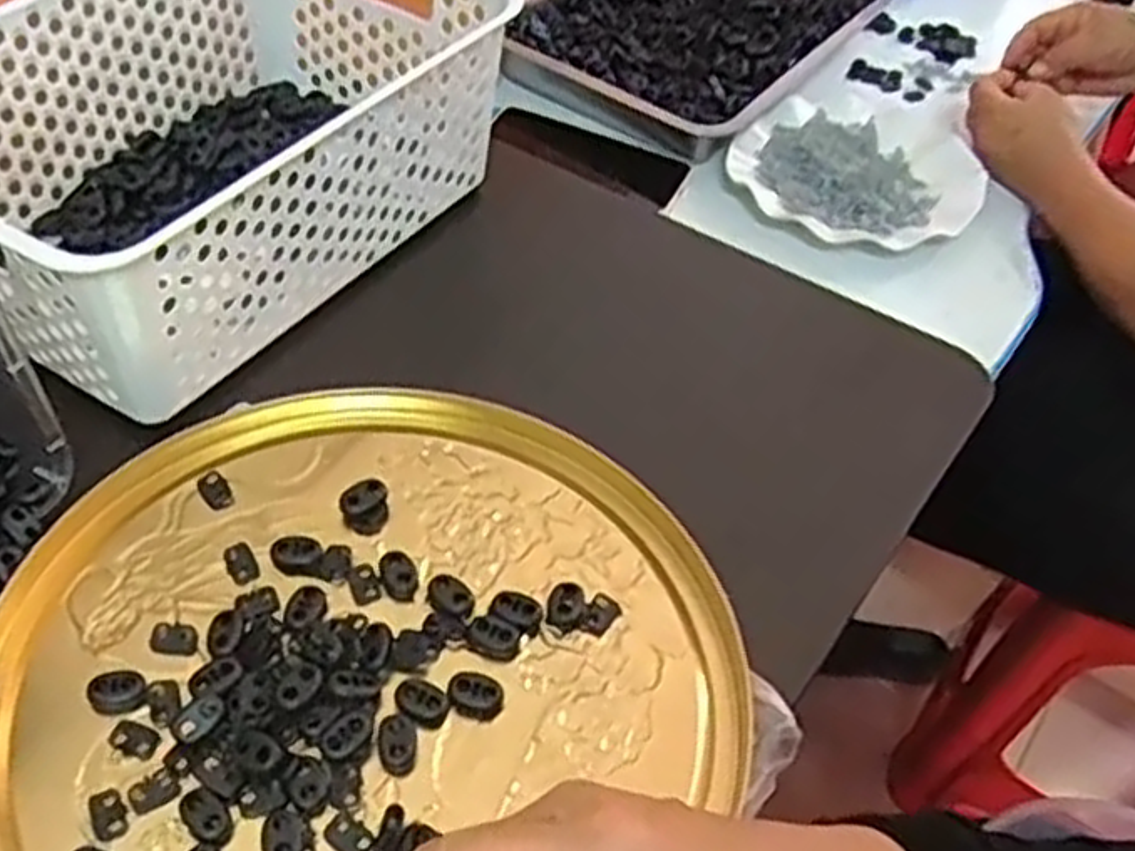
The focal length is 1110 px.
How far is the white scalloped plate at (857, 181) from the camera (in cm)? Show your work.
Endpoints: (726, 172), (988, 173)
Real size ≈ 19.8 cm
Size in the image = √((988 − 726)² + (173 − 172)²) = 262 px
Depth = focal length × real size / size in the image = 1110 × 19.8 / 262 = 83.9 cm
